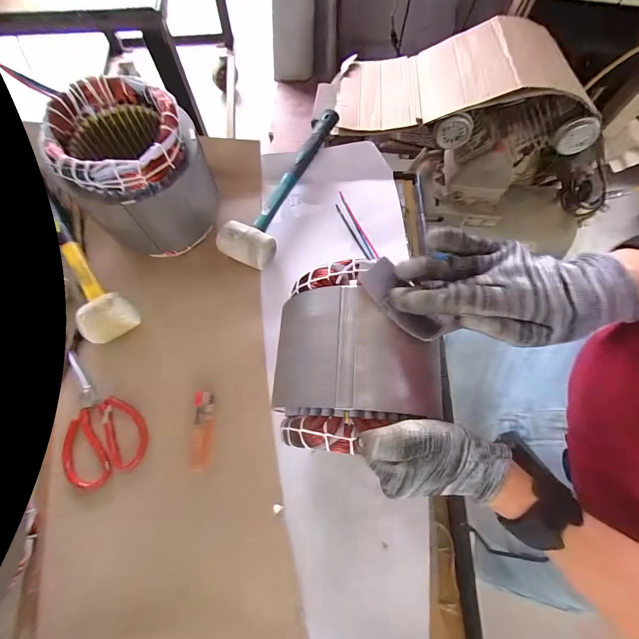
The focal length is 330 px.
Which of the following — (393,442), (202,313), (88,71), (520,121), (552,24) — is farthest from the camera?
(88,71)

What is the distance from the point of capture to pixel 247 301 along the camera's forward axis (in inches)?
17.98

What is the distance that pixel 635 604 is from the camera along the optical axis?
211mm

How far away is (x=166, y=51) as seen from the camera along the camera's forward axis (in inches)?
27.28

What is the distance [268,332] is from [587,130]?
2.734 feet

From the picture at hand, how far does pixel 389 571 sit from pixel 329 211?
1.478ft

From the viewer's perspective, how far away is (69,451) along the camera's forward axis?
1.191 ft

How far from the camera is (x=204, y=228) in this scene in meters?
0.446

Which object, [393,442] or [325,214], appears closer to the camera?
[393,442]

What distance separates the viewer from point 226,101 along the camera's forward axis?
1.651m

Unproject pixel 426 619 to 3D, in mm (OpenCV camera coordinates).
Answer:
(102, 285, 311)

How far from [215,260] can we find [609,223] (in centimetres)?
178.8

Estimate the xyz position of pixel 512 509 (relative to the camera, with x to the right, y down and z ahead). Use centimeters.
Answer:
(14.1, 13.9, 23.8)

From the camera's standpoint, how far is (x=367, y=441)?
231mm

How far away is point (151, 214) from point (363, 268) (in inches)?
9.89

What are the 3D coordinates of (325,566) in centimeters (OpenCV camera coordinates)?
(0.6, 25.3, 33.5)

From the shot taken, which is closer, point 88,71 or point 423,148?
point 423,148

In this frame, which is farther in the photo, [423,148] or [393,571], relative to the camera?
[423,148]

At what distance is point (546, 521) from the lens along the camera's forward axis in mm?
227

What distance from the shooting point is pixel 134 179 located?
32.3 centimetres

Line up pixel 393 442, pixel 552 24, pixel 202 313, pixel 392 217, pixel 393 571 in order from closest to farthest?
pixel 393 442 → pixel 393 571 → pixel 202 313 → pixel 392 217 → pixel 552 24

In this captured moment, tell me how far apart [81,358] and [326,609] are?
0.389 m

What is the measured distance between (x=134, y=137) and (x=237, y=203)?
5.68 inches
